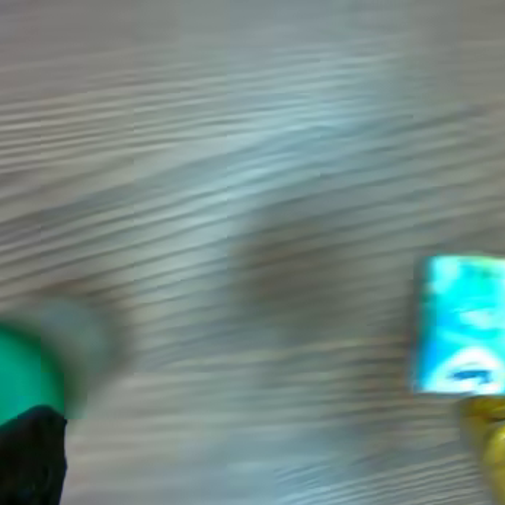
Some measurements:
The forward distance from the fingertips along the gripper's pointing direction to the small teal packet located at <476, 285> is 14 cm.
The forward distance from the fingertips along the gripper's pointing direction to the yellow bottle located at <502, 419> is 13 cm.
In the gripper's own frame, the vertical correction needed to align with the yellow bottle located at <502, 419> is 11 cm down.
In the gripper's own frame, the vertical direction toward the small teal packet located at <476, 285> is down.
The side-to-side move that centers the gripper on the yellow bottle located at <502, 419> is 10 cm to the right.
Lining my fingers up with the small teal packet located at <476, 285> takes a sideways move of 8 cm to the right.
